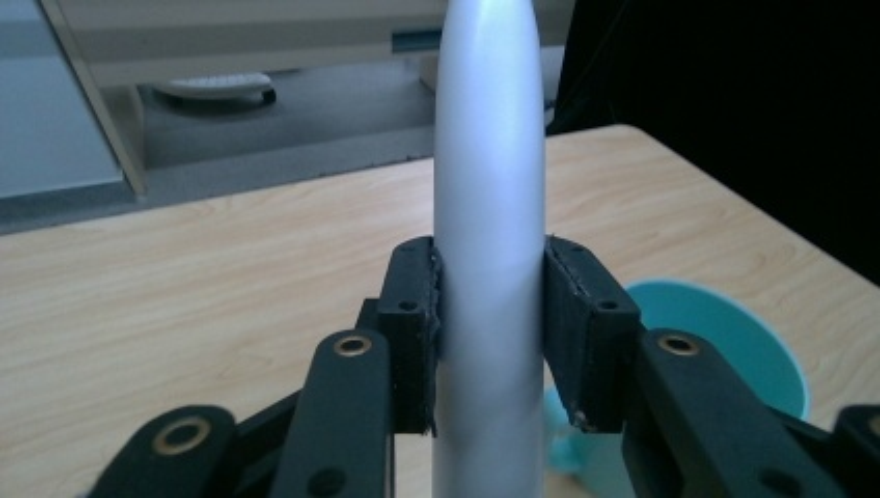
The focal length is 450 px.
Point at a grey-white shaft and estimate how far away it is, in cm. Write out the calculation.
Pixel: (490, 92)
Edges: (438, 248), (542, 249)
Apparent size = √((542 - 438)² + (249 - 248)²) = 104 px
Physical size ≈ 2.2 cm
Depth = focal length · physical size / apparent size = 450 · 2.2 / 104 = 9.5 cm
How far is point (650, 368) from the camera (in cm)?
6.6
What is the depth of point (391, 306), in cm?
7.6
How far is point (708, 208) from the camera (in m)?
0.46
